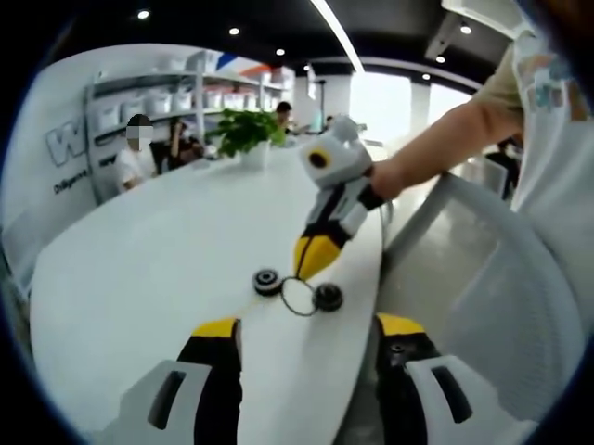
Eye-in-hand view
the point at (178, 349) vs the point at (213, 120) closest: the point at (178, 349)
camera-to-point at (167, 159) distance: 1685mm
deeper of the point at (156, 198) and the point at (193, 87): the point at (193, 87)
